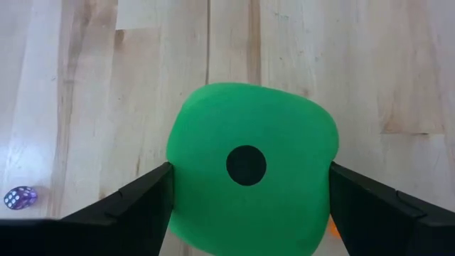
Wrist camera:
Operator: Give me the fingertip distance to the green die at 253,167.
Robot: About 1.3 centimeters.
